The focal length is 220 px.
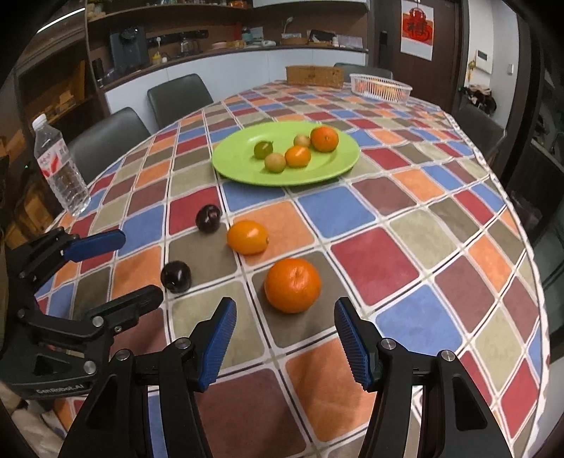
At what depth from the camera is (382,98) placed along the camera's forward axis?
2.062ft

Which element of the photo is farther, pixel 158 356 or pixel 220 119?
pixel 220 119

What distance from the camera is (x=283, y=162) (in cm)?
26.5

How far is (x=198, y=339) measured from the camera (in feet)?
0.273

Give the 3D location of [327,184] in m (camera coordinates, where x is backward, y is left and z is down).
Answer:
(-0.263, -0.053, -0.073)

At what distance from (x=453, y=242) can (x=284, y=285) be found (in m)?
0.202

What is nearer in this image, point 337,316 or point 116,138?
point 337,316

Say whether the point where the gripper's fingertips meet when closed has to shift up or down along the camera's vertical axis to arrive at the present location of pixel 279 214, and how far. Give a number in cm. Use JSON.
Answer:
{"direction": "up", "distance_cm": 6.7}

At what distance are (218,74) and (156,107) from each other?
615mm

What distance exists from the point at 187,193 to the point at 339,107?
49.3cm

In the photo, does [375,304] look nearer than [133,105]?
Yes

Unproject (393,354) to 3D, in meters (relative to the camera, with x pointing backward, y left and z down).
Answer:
(-0.071, -0.043, 0.045)

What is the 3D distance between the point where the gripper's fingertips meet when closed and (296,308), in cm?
1.7

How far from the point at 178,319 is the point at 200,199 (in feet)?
0.515

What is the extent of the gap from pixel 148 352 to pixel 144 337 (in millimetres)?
15

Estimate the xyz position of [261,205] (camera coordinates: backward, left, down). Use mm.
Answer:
(-242, 27, -41)

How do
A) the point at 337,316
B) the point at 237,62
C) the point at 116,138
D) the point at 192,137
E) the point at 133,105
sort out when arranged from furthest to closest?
the point at 237,62 > the point at 133,105 > the point at 116,138 > the point at 192,137 > the point at 337,316

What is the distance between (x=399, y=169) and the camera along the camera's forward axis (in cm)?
28.9

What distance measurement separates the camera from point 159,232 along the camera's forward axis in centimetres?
22.5

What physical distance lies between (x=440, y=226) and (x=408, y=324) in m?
0.139

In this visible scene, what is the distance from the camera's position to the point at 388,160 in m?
0.308

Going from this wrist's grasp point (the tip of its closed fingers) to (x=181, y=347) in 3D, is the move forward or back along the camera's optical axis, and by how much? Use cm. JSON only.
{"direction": "back", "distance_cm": 5.5}

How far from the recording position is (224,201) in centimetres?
25.0

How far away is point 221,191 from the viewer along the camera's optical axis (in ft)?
0.866

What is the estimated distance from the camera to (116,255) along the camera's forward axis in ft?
0.673

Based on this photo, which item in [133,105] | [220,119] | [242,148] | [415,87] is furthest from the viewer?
[415,87]

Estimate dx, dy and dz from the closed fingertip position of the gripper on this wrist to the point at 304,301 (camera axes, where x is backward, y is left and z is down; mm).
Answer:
(-12, -11, 3)
